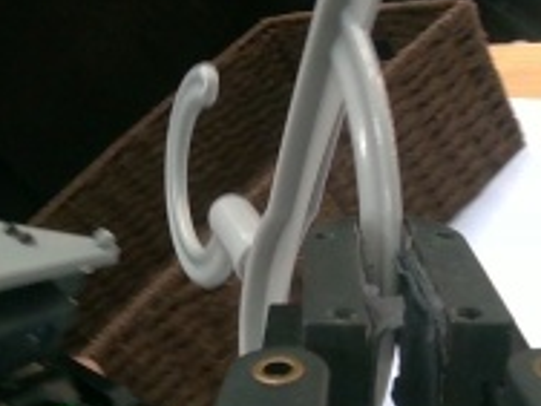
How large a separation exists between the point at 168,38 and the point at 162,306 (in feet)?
3.113

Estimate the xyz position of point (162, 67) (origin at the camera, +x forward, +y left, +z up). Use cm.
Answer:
(120.2, 19.8, 25.0)

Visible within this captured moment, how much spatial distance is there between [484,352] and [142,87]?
117.0 cm

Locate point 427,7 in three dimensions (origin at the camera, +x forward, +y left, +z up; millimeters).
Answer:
(402, -102, 126)

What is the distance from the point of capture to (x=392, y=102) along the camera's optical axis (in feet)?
1.207

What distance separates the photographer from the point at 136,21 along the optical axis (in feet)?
3.801

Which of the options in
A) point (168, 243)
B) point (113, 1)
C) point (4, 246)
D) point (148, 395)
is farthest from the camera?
point (113, 1)

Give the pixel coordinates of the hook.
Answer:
(179,179)

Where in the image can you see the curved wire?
[372, 119]

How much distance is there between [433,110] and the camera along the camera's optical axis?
0.382 meters

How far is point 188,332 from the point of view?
0.336m

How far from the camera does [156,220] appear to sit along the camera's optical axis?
0.582m

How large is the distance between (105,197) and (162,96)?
2.266 feet

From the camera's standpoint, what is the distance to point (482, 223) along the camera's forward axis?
1.298 feet

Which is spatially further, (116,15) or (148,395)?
(116,15)

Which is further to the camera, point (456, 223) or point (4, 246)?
point (456, 223)

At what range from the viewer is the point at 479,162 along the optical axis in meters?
0.409

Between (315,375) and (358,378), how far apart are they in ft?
0.033

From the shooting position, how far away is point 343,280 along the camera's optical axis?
8.7cm
